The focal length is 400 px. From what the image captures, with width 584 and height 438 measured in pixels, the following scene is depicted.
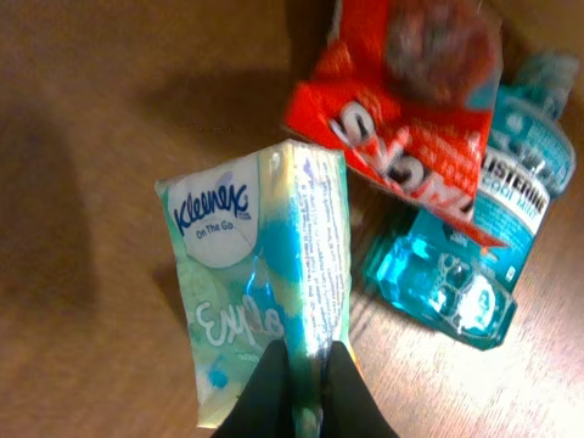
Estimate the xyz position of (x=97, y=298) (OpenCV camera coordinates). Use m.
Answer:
(-0.086, 0.035, 0.177)

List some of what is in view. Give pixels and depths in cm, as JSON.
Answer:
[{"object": "Kleenex tissue pack", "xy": [260, 280], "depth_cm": 9.1}, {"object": "blue Listerine bottle", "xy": [503, 207], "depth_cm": 20.1}, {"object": "red snack bag", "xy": [405, 122], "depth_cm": 16.6}]

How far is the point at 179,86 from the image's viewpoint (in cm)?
19.1

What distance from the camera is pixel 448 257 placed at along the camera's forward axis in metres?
0.198

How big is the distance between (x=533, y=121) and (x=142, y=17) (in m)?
0.205

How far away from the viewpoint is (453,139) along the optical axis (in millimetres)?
162

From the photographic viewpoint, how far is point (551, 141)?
0.685 feet

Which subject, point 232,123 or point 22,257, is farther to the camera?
point 232,123

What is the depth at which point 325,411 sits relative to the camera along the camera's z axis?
79mm

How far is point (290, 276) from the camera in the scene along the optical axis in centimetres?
8.3

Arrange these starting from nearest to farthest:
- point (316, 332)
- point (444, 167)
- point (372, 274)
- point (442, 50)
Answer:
point (316, 332), point (444, 167), point (442, 50), point (372, 274)

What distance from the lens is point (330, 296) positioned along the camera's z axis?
89 millimetres

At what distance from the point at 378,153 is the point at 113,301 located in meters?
0.133

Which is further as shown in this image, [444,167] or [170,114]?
[170,114]

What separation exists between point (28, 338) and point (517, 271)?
0.781ft

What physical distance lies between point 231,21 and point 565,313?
0.283 meters

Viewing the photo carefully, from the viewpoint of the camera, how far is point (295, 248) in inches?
3.23

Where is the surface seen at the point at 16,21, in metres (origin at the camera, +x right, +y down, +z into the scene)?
(-0.118, -0.085, 0.172)
